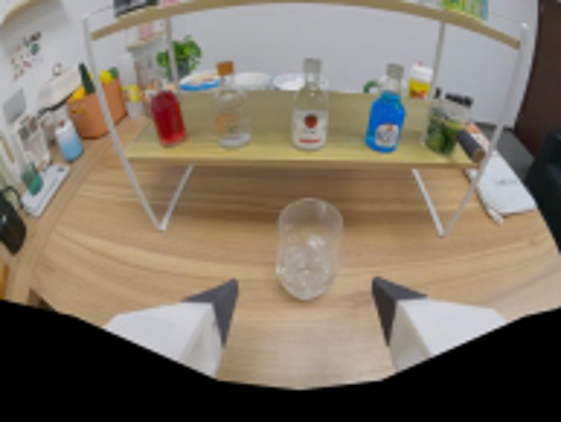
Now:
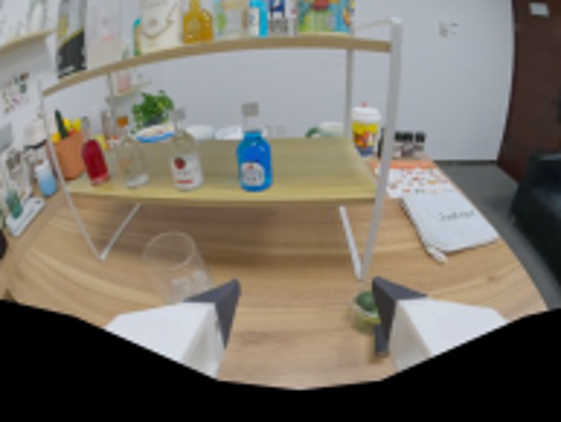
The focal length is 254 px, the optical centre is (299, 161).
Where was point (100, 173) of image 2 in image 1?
[175, 132]
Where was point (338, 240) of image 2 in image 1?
[416, 196]
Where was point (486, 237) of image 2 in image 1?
[528, 204]
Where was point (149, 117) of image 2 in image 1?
[175, 64]
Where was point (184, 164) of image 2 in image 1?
[316, 122]
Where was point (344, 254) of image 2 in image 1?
[424, 211]
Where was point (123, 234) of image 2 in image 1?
[184, 196]
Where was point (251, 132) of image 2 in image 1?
[393, 93]
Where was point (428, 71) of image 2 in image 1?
[456, 32]
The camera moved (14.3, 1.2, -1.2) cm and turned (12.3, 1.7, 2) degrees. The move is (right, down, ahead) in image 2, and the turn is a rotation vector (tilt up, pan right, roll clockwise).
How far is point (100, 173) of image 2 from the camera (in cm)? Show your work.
In image 1: (175, 132)
Lens distortion: too large to triangulate
Depth ≈ 29.5 cm
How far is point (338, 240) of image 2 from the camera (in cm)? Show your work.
In image 1: (416, 196)
Lens distortion: too large to triangulate
Depth ≈ 44.0 cm
